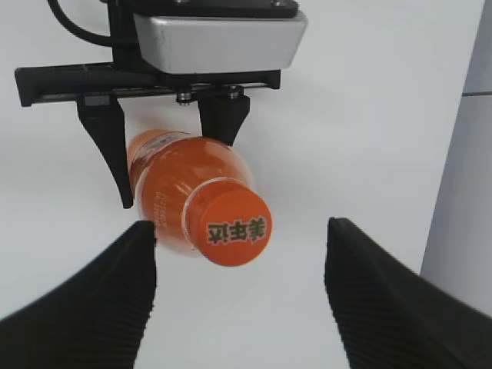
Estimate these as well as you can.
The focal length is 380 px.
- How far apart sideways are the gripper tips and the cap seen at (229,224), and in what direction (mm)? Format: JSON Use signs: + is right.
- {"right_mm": -5}
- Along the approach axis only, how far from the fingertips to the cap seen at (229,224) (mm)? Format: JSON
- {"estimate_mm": 14}
